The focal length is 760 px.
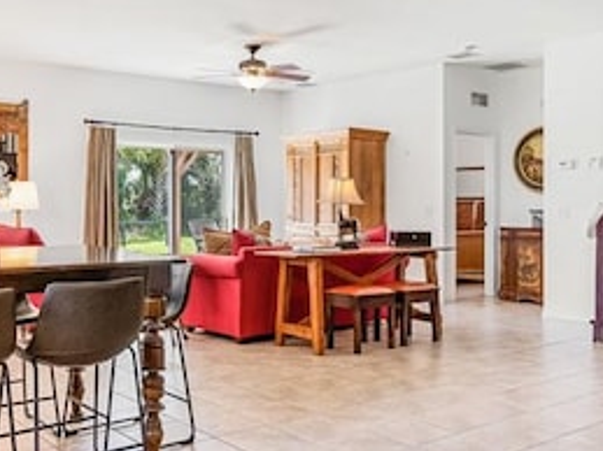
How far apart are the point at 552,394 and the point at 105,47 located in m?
5.15

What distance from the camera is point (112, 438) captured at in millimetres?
3647

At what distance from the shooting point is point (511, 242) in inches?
358

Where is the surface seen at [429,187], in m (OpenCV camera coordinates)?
(1.45, -0.45, 8.82)

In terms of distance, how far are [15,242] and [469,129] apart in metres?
5.36

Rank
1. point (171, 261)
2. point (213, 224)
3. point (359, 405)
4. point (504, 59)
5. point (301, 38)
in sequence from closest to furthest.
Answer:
point (171, 261) < point (359, 405) < point (301, 38) < point (504, 59) < point (213, 224)

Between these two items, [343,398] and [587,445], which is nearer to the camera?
[587,445]

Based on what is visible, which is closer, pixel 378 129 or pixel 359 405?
pixel 359 405

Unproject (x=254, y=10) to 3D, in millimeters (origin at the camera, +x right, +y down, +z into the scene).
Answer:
(-382, -1738, 6014)

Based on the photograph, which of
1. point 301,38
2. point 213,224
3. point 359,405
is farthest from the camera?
point 213,224

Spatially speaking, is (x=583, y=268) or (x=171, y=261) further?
(x=583, y=268)

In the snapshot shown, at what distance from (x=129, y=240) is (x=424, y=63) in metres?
4.08

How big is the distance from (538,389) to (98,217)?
18.0 feet

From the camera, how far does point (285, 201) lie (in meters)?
10.3

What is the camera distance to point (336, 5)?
19.6ft

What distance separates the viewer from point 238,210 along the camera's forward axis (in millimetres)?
9996

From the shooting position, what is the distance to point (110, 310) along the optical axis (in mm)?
2801

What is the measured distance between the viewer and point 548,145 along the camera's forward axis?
7.48m

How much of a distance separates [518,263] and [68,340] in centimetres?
708

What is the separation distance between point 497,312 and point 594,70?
2573 mm

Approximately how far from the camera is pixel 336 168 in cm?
899

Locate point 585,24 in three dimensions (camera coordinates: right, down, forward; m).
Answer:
(2.45, -1.76, 6.71)

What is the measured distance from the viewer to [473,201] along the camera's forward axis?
10.7 m
